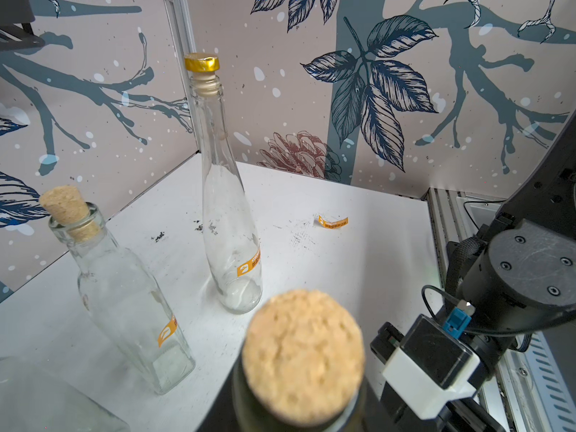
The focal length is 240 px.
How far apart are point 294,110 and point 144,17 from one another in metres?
0.404

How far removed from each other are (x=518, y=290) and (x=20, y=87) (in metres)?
0.697

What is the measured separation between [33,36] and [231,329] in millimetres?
447

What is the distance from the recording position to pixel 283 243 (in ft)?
1.701

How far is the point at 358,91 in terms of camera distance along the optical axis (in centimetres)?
57.8

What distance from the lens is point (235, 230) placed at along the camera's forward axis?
306 mm

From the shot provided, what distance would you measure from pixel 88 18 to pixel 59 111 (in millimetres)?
180

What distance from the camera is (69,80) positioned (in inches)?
18.44

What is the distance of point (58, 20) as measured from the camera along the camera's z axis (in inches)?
17.05

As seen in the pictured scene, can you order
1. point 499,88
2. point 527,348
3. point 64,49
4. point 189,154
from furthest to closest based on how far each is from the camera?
point 189,154 > point 499,88 > point 64,49 > point 527,348

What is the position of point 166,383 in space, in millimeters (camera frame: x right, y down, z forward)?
(-152, 197, 312)

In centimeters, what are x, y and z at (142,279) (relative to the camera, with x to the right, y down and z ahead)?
(-13.2, 5.4, 22.5)

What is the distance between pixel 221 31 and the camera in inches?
24.26

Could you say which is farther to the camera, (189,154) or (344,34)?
(189,154)

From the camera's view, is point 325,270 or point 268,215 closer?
point 325,270

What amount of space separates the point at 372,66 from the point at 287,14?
21.8cm

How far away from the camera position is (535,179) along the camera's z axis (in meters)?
0.201

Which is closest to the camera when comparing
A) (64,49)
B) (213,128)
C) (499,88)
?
(213,128)

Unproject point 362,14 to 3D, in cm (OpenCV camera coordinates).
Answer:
(15.3, -38.6, 48.4)

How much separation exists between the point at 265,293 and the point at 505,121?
62.6cm

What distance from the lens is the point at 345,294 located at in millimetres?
432

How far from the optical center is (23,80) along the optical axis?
412mm
